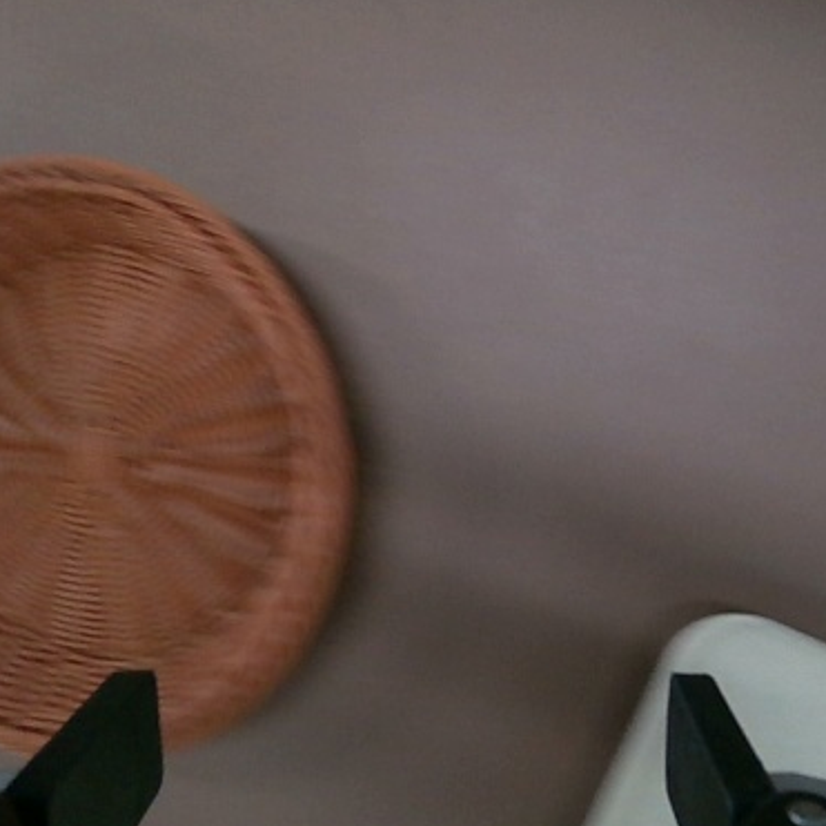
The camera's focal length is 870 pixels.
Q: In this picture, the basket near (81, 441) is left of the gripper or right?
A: For the basket near (81, 441), it's left.
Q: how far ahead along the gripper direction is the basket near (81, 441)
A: I'd say 29 centimeters.
